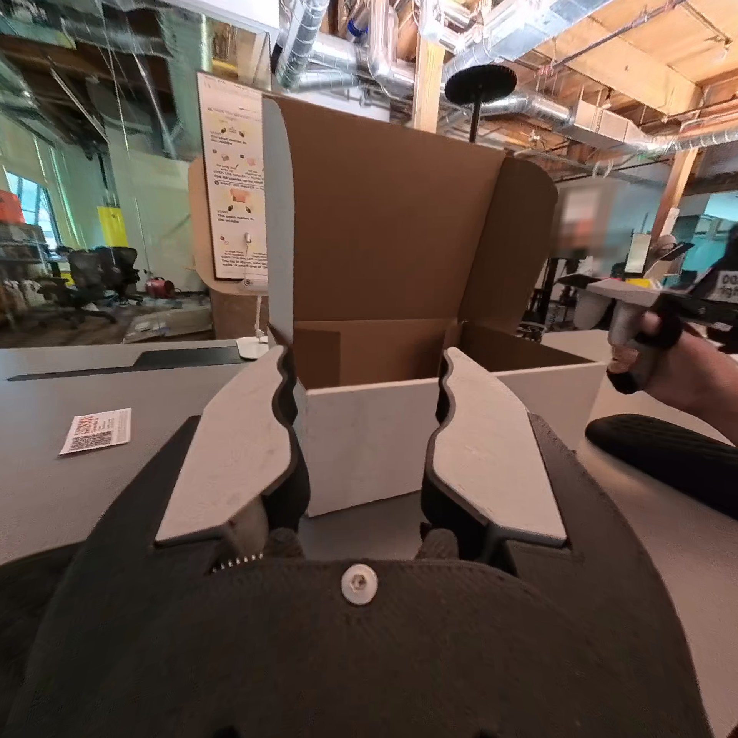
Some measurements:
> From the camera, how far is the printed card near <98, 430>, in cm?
The camera is 33.1 centimeters from the printed card near <98, 430>.
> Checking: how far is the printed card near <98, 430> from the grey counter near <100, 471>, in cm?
Just about 8.3 centimeters.
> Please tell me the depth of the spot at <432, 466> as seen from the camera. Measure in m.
I'd say 0.074 meters.
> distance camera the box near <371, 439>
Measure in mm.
Its depth is about 233 millimeters.
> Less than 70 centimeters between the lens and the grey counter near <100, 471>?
yes
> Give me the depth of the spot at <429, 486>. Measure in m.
About 0.072 meters from the camera.
